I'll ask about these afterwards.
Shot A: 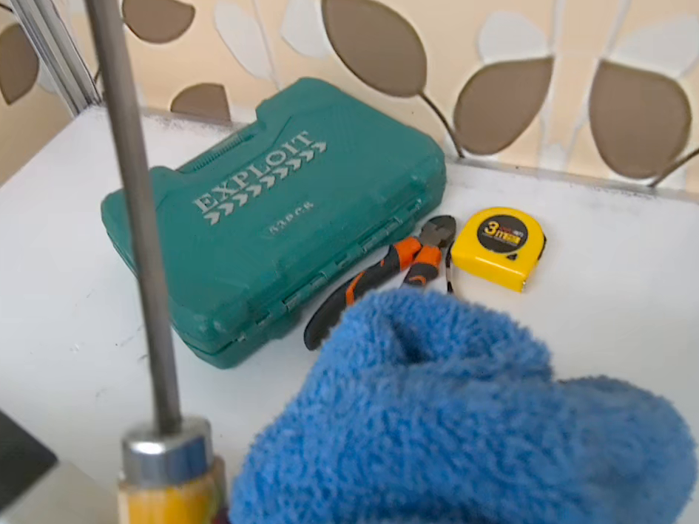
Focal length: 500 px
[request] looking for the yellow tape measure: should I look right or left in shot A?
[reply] right
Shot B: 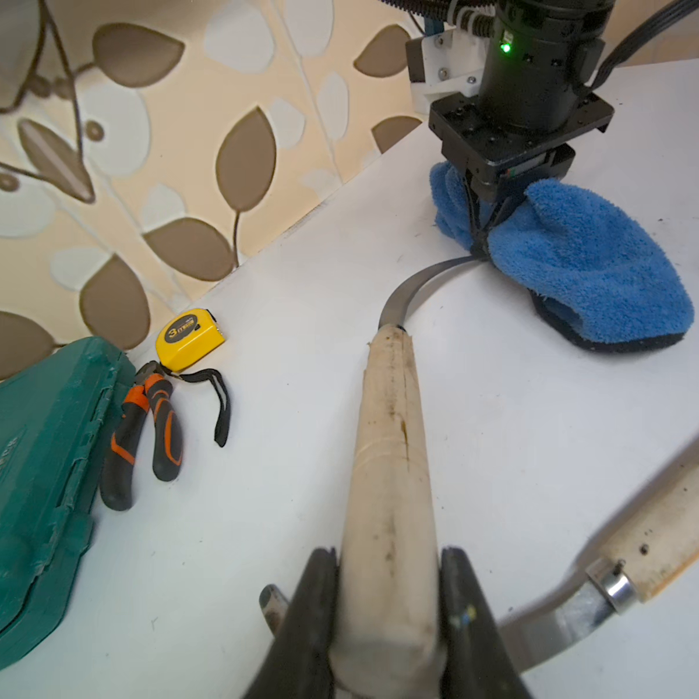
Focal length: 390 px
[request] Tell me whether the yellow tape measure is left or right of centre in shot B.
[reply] left
